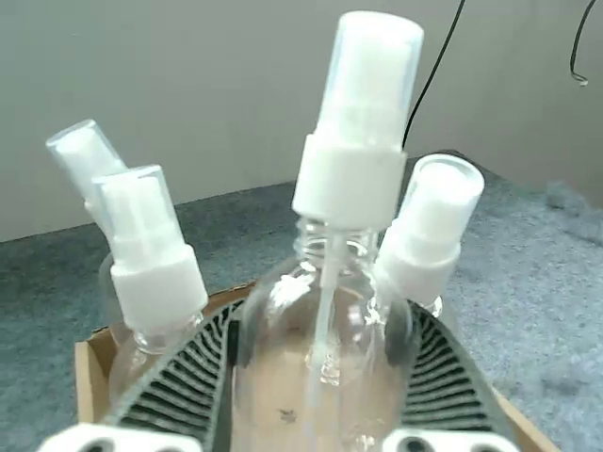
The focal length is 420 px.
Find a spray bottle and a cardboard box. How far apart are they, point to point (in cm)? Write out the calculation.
Spray bottle: at (155, 273), depth ≈ 11.2 cm
Cardboard box: at (95, 353), depth ≈ 21.3 cm
Offset in the image plane ≈ 8.5 cm
Depth offset = 21.3 - 11.2 = 10.1 cm
Straight-line distance = √(offset in the image plane² + depth offset²) = √(8.5² + 10.1²) = 13.2 cm
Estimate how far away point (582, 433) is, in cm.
20.9
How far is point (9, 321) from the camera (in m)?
0.28
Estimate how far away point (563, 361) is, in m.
0.25
